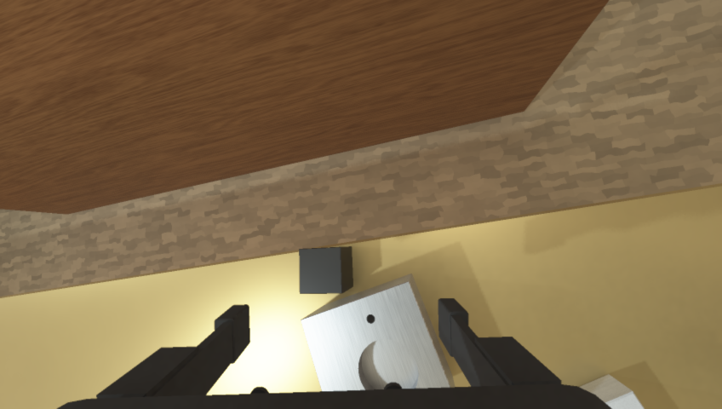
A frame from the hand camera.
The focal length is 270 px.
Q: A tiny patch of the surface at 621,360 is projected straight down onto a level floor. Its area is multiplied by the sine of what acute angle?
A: 90°.
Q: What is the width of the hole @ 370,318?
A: 0.006 m.
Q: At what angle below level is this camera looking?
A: 75°.
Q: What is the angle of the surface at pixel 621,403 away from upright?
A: 88°.
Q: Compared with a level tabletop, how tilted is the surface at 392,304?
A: 0°.
